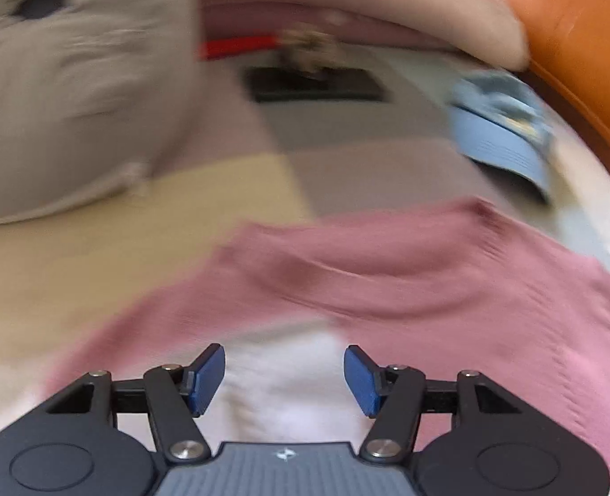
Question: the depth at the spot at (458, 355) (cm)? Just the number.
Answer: 18.5

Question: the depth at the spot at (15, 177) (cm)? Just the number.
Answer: 16.8

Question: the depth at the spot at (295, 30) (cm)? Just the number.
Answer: 30.2

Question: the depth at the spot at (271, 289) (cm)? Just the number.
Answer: 18.9

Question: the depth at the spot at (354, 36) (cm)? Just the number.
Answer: 45.7

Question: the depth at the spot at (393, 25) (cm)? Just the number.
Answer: 45.6

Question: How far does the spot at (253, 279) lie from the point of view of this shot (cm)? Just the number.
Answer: 18.8

